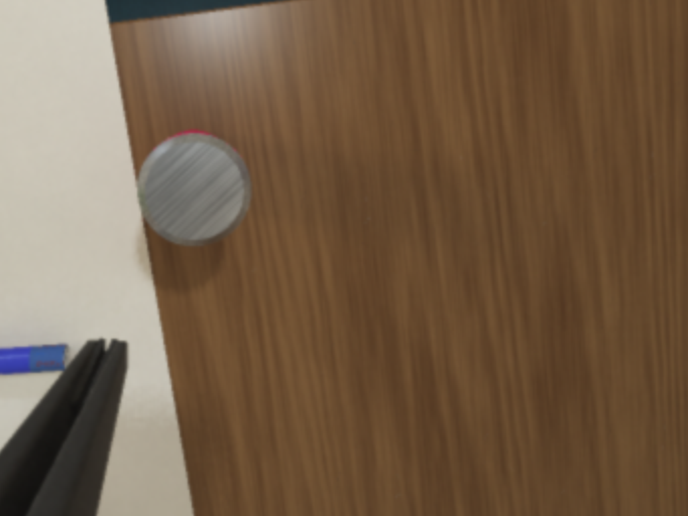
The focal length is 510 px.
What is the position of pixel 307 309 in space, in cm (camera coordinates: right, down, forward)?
(-3.1, 3.8, 39.6)

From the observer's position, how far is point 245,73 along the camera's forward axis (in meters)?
0.34

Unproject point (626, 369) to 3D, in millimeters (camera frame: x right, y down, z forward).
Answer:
(214, 84, 487)

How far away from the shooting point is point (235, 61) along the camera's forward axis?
13.13 inches

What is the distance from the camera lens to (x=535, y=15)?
389 millimetres

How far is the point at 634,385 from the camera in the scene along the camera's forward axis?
1.615 ft

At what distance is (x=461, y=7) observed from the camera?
372mm

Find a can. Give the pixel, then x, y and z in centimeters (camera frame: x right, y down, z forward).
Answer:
[194, 188], at (-6.8, -3.0, 22.0)

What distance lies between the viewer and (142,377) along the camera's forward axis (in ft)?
1.22

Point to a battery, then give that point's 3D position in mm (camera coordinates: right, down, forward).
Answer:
(19, 359), at (-224, 73, 324)

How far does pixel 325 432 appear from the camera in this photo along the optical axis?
425mm

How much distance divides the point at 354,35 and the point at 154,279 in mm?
227

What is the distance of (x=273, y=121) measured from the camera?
0.35 m
